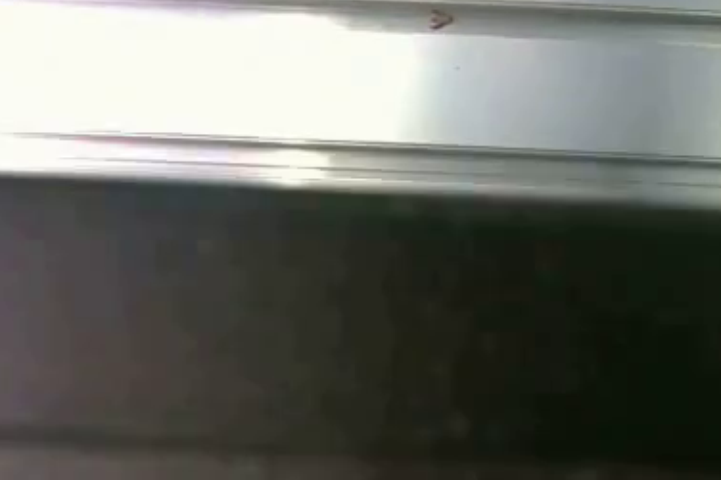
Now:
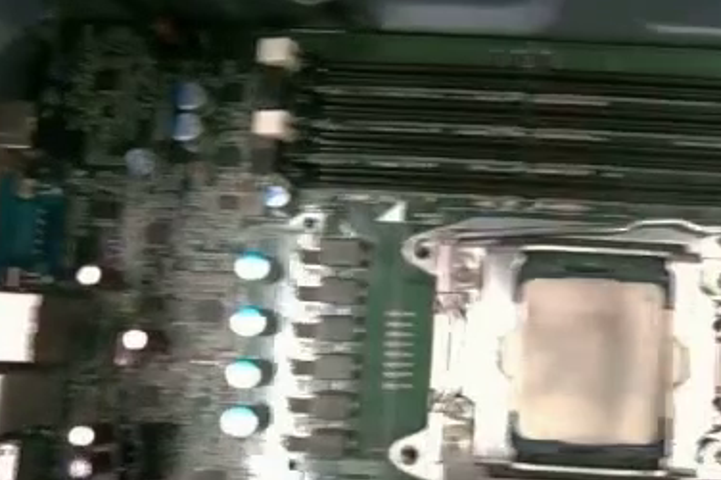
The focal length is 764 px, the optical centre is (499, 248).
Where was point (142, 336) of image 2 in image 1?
out of view
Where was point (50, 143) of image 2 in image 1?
out of view
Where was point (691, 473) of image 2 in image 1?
out of view
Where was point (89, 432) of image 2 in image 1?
out of view
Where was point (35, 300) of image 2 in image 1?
out of view
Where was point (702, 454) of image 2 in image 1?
out of view
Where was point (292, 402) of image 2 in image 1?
out of view
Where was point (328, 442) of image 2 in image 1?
out of view
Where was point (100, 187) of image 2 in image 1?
out of view
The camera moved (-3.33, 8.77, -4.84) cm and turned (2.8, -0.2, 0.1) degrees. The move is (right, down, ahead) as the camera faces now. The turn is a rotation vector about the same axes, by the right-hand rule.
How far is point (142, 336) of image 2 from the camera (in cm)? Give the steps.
Same point in image 1: out of view, so can't triangulate
Estimated depth ~ 20.0 cm
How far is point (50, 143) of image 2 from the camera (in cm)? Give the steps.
Same point in image 1: out of view, so can't triangulate
Estimated depth ~ 20.4 cm
